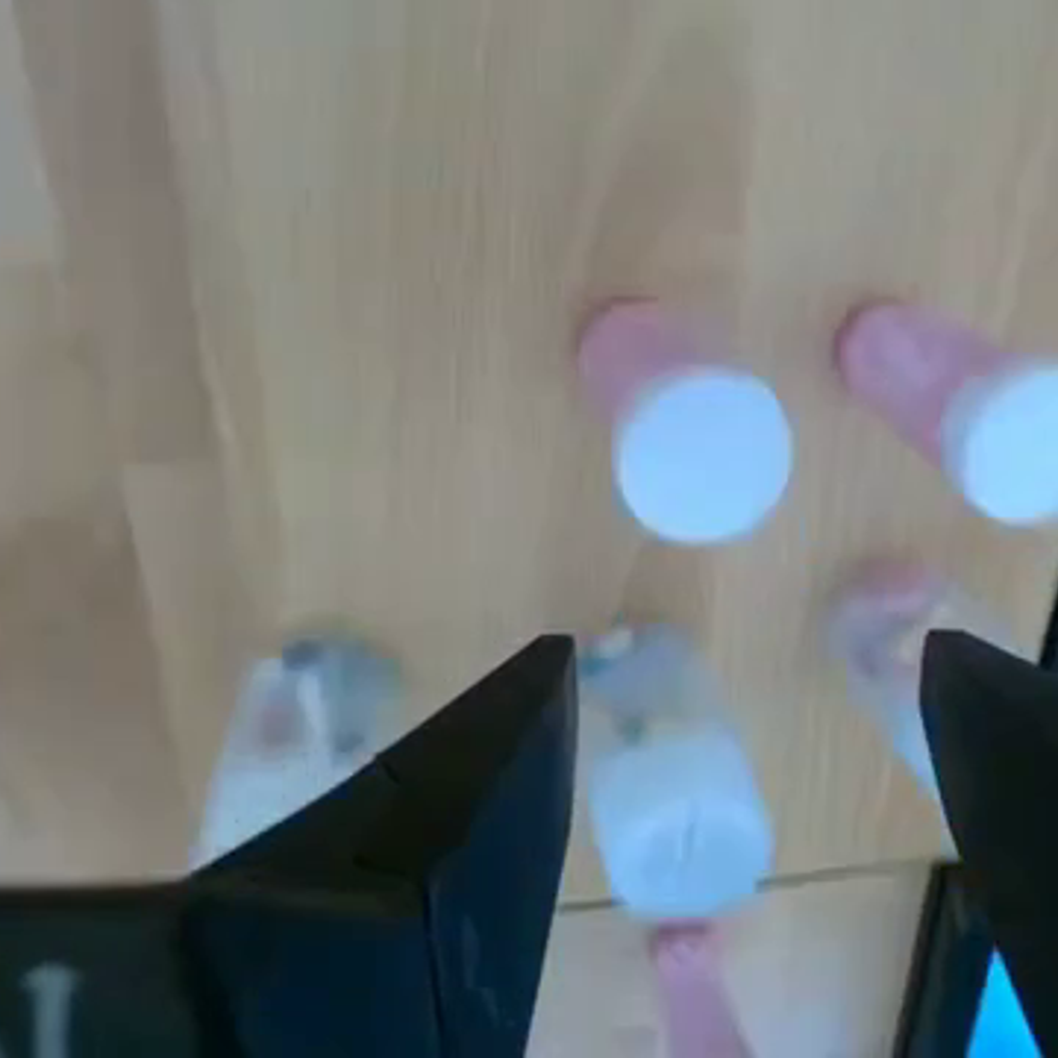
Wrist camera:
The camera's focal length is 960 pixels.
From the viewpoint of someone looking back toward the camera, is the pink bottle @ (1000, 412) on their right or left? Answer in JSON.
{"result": "left"}
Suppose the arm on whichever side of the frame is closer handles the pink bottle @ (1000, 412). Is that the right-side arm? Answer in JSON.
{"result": "yes"}
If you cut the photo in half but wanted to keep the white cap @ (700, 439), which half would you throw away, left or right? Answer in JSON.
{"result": "left"}
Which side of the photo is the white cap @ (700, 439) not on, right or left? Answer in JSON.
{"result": "left"}
